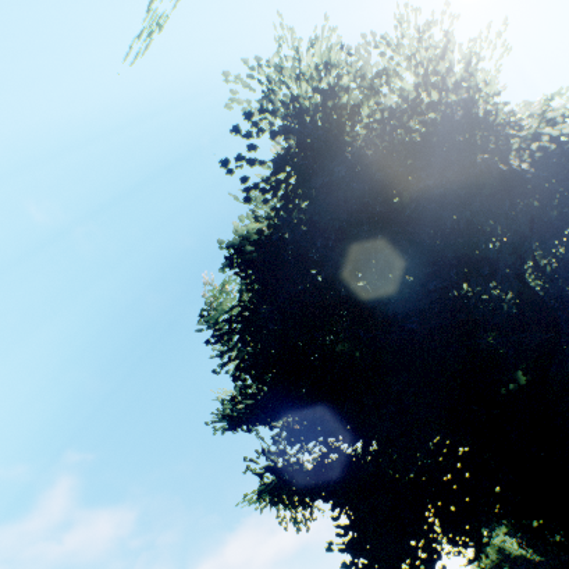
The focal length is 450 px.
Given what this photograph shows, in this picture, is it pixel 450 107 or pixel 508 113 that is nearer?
pixel 450 107

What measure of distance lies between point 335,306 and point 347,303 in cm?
173

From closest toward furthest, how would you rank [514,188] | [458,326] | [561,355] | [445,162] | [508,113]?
[445,162] → [508,113] → [458,326] → [514,188] → [561,355]

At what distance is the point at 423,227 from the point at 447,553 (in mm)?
17727

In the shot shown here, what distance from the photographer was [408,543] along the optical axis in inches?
766

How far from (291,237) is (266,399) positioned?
28.4 ft

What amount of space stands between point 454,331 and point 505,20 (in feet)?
35.8

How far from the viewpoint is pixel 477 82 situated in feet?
41.9

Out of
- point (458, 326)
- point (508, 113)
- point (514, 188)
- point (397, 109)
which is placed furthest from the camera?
point (514, 188)

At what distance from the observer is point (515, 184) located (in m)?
19.5

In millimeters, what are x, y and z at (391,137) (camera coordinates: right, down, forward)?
(2949, -3920, 12373)

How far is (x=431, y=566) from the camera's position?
1903 centimetres

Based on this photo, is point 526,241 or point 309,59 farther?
point 526,241

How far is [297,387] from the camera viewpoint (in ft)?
67.7

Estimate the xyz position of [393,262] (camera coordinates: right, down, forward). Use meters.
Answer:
(3.99, -0.78, 16.08)

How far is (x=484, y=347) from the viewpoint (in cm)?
1751

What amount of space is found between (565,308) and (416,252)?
11458 millimetres

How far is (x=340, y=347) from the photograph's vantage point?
2114 centimetres

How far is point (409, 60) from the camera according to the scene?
57.1ft

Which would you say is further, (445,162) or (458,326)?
(458,326)

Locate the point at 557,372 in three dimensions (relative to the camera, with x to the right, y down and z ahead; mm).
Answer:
(13246, 4202, 19712)

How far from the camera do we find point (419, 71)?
17.6 metres

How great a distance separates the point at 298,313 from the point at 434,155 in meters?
9.74
